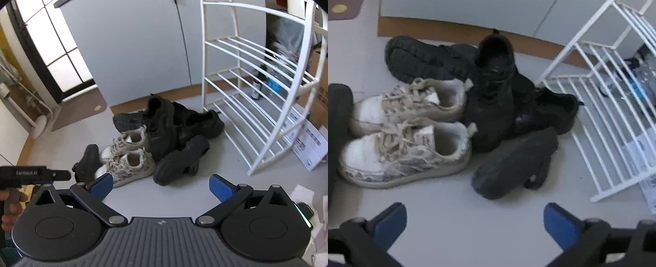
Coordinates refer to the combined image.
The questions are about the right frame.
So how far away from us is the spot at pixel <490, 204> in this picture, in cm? 49.9 centimeters
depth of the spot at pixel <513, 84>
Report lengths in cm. 66.0 centimeters
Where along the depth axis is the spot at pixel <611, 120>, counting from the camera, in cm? 80.5 centimeters
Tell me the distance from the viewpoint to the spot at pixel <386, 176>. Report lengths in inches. 16.7 inches
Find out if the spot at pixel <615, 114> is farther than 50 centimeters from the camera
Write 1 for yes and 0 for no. 1
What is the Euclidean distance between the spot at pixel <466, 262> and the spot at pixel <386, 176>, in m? 0.219 meters
